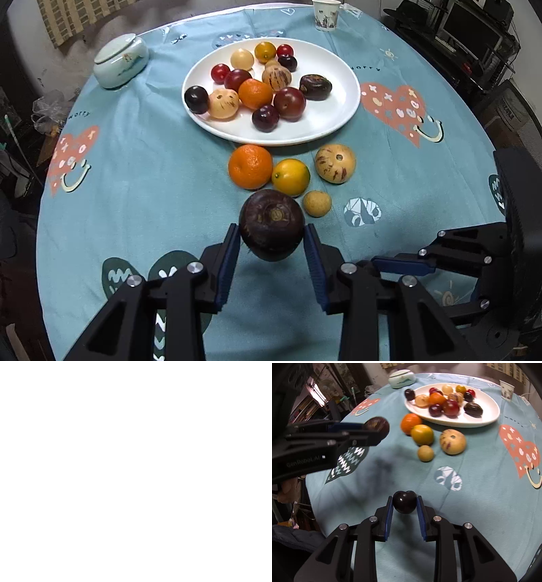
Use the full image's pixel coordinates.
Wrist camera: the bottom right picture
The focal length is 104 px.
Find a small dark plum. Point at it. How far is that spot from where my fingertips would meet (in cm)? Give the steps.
Where the fingertips would meet: at (406, 501), depth: about 12.9 cm
Small dark plum: at (404, 501), depth: about 11.4 cm
Forward = object depth - fingertip depth = 11.4 - 12.9 = -1.5 cm
Right of the fingertips: about -0.2 cm
Down from the fingertips: about -0.4 cm
Distance = sqrt(forward^2 + right^2 + down^2) = sqrt((-1.5)^2 + (-0.2)^2 + (-0.4)^2) = 1.6 cm
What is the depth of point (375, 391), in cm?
83.7
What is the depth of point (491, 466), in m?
0.129
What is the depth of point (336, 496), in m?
0.194
